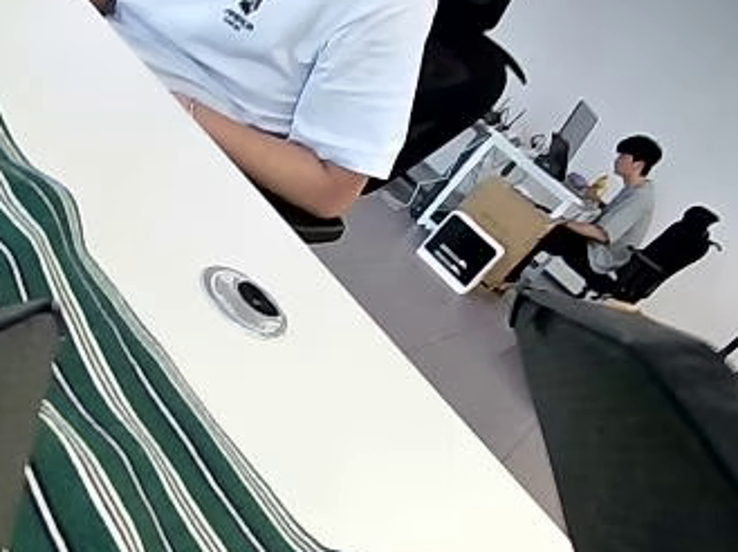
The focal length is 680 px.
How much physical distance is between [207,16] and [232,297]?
0.56m

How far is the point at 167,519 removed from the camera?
0.23m

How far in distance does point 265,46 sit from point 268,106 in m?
0.07

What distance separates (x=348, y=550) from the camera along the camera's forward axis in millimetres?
290

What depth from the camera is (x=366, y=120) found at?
841 millimetres

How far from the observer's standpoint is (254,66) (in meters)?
0.83

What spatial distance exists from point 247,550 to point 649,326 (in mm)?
209

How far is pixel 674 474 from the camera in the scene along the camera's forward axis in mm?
67

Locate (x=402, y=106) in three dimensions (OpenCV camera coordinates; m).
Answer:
(0.042, -0.215, 0.857)

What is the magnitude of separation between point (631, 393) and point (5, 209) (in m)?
0.30

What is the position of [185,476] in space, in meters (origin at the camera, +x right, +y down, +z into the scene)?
(-0.070, 0.076, 0.258)

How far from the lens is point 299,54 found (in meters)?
0.83

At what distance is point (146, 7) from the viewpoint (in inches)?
32.88

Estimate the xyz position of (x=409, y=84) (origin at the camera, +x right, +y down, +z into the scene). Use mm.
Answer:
(50, -242, 852)

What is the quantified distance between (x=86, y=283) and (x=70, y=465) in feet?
0.36

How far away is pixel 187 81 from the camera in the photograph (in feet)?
2.78

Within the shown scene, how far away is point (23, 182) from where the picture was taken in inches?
12.84

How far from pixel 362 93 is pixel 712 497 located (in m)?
0.81
